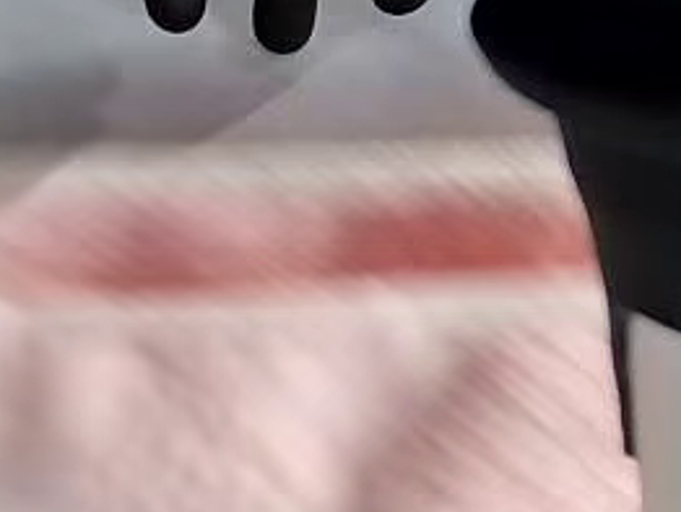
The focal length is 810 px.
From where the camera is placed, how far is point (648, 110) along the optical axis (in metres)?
0.076

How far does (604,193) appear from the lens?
0.092 meters

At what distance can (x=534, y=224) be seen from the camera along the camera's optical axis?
0.628 ft

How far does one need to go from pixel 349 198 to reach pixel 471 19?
0.109m

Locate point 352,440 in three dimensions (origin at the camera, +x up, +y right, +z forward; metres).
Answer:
(-0.045, 0.002, 0.210)

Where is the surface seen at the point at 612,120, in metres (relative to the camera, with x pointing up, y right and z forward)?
(0.013, 0.026, 0.080)

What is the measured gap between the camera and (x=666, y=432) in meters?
0.114

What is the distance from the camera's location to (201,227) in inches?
8.04

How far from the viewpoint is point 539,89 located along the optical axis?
0.275ft

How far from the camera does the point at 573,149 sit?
0.299 ft

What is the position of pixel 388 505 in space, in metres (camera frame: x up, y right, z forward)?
(-0.063, 0.011, 0.218)

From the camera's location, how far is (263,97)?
0.719 feet

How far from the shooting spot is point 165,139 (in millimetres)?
226
